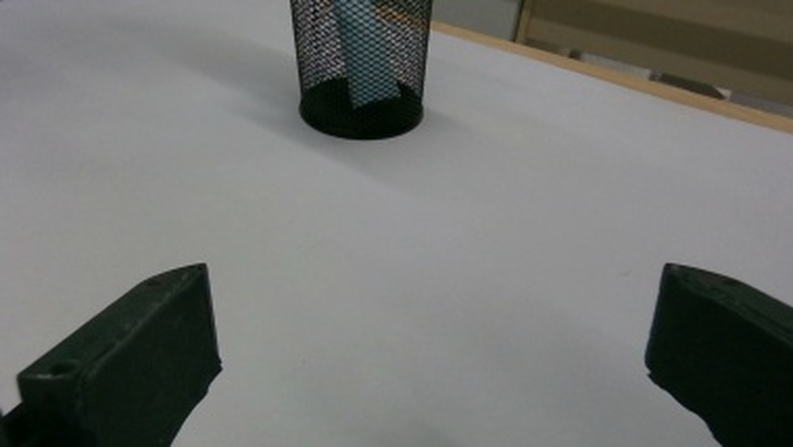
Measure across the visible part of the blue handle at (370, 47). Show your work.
Actual size ≈ 2.4 cm
Edges: (344, 54), (387, 44)
Apparent size = √((387 − 344)² + (54 − 44)²) = 44 px
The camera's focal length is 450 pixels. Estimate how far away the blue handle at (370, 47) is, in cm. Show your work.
Depth = focal length × actual size / apparent size = 450 × 2.4 / 44 = 24.5 cm
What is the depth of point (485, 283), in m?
0.197
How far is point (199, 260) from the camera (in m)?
0.197
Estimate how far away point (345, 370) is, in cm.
16.1
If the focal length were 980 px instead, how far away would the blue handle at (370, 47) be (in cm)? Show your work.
Depth = focal length × actual size / apparent size = 980 × 2.4 / 44 = 53.5 cm
